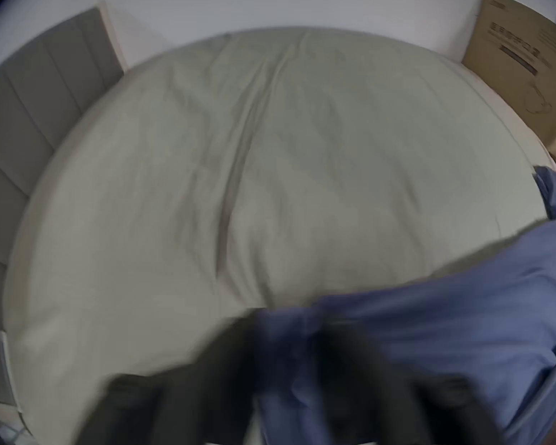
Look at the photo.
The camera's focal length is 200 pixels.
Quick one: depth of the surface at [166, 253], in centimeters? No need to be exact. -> 13 centimeters.
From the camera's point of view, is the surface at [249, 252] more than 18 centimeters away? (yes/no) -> no
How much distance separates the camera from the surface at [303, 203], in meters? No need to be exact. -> Somewhere near 0.14 meters.
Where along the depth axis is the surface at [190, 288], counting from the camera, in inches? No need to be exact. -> The surface at [190, 288] sits about 5 inches away.
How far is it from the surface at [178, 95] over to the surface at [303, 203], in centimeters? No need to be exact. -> The distance is about 27 centimeters.
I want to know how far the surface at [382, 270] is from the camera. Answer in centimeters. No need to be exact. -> I'd say 11 centimeters.
